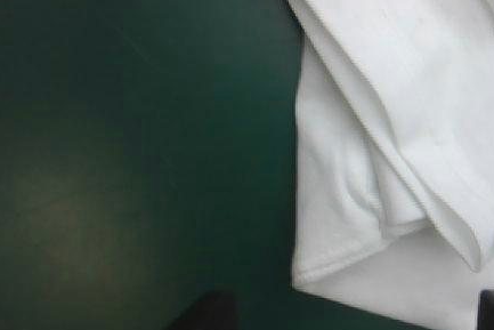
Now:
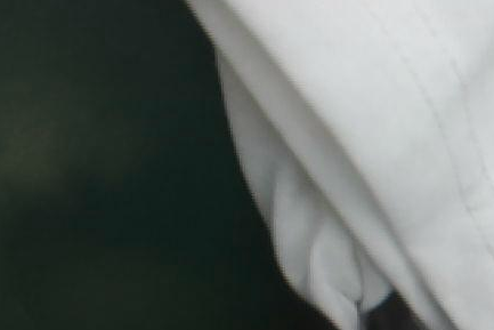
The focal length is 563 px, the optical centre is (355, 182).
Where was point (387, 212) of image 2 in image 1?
[371, 133]
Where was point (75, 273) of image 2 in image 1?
[212, 155]
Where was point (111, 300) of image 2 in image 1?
[225, 174]
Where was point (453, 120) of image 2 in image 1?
[407, 96]
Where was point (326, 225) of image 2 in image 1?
[341, 144]
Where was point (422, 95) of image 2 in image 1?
[393, 80]
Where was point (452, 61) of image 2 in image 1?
[409, 69]
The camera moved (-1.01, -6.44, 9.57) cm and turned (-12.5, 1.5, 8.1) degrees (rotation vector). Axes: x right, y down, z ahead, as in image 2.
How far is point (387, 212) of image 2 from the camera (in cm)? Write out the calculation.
Same point in image 1: (371, 133)
Lens distortion: small
With the camera's turn undone = (371, 133) rotated by (12.5, -1.5, -8.1) degrees = (340, 4)
Parallax in y = 4 − 212 = -208 px
Pixels from centre = 4 − 182 = -178 px
Depth = (focal length × move down − pixels from centre × move ahead) ÷ parallax = (563 × (-6.44) − (-178) × 9.57) ÷ (-208) = (-3625.72 − (-1703.46)) ÷ (-208) = -1922.26 ÷ (-208) = 9.2 cm
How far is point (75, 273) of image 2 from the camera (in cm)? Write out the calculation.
Same point in image 1: (212, 155)
Lens distortion: small
With the camera's turn undone = (212, 155) rotated by (12.5, -1.5, -8.1) degrees = (180, 51)
Parallax in y = 51 − 273 = -222 px
Pixels from centre = 51 − 182 = -131 px
Depth = (focal length × move down − pixels from centre × move ahead) ÷ parallax = (563 × (-6.44) − (-131) × 9.57) ÷ (-222) = (-3625.72 − (-1253.67)) ÷ (-222) = -2372.05 ÷ (-222) = 10.7 cm
